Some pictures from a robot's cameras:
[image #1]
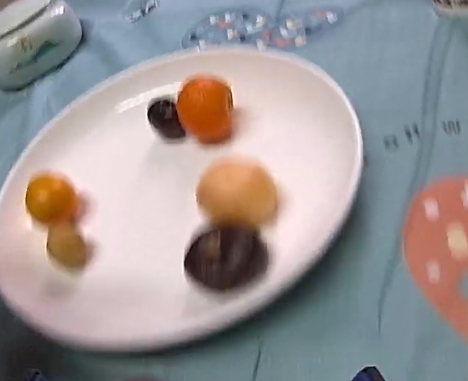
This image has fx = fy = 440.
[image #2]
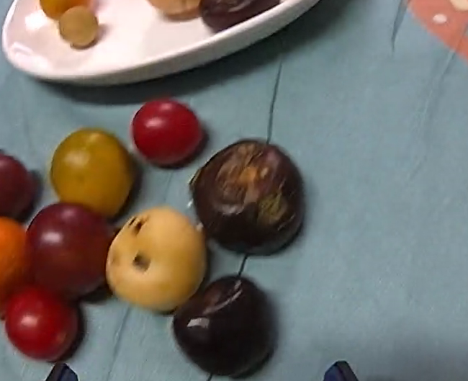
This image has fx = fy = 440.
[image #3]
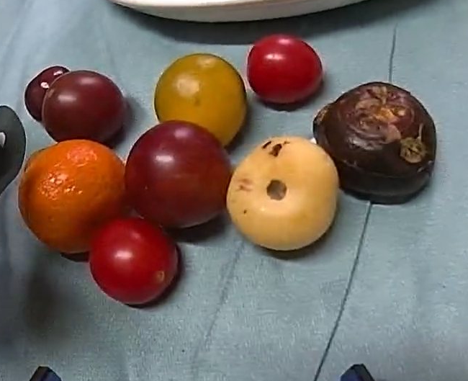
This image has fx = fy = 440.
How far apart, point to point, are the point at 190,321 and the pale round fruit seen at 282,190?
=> 56 millimeters
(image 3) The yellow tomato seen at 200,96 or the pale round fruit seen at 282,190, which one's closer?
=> The pale round fruit
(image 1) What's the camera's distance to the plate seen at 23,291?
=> 243 millimeters
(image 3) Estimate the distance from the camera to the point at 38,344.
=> 161 millimeters
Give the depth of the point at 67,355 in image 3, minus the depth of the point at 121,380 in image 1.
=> -55 millimeters
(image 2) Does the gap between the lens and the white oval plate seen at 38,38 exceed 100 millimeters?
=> Yes
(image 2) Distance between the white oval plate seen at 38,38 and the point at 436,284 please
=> 292 millimeters
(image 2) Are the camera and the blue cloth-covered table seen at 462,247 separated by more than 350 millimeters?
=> No
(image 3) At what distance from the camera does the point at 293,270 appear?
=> 152 millimeters
